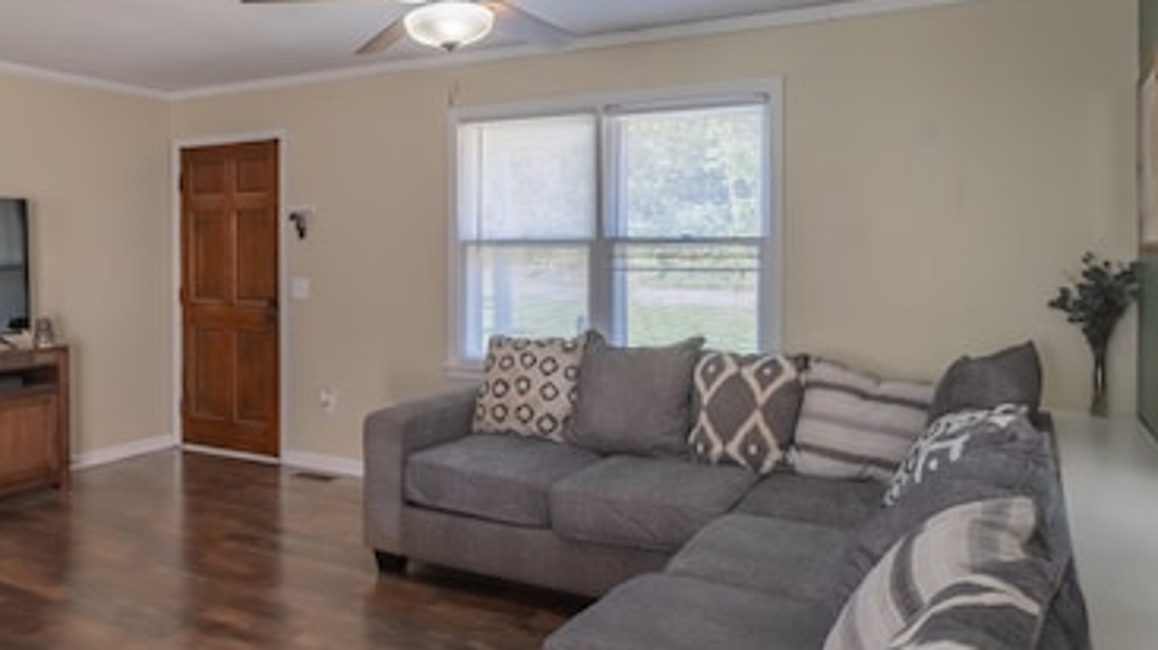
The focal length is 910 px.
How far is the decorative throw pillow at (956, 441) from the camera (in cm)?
216.0
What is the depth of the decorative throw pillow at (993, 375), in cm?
312.1
